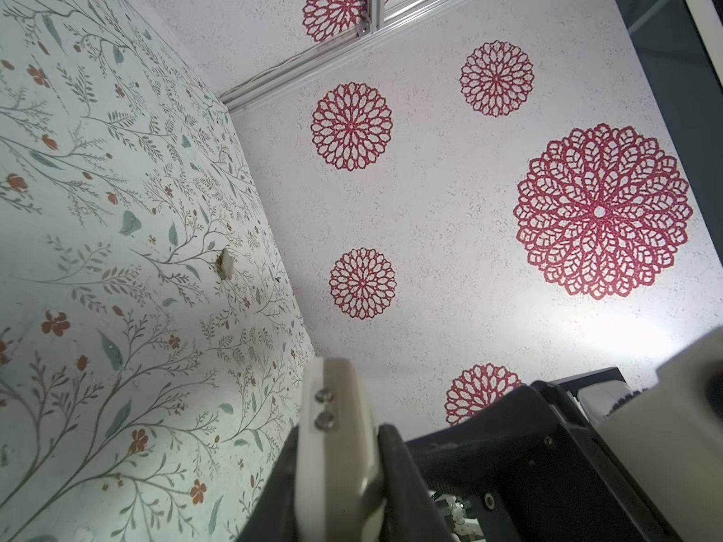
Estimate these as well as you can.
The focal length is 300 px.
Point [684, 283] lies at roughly 0.740 m from the camera.
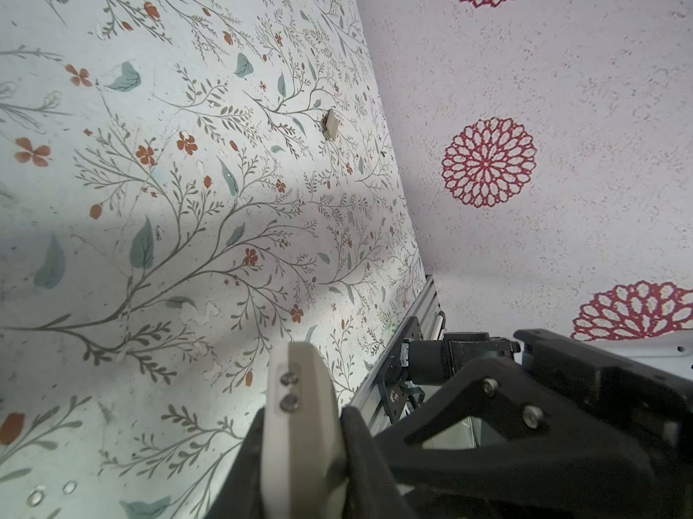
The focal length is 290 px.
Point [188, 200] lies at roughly 0.198 m from the camera.
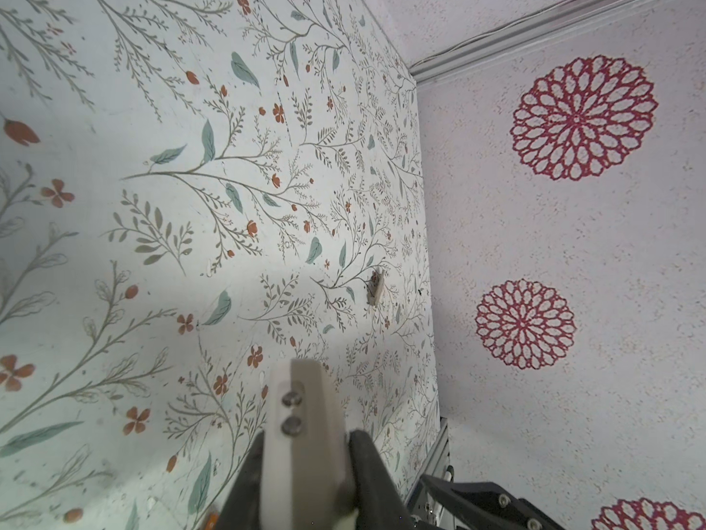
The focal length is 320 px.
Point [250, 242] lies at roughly 0.248 m from the camera.
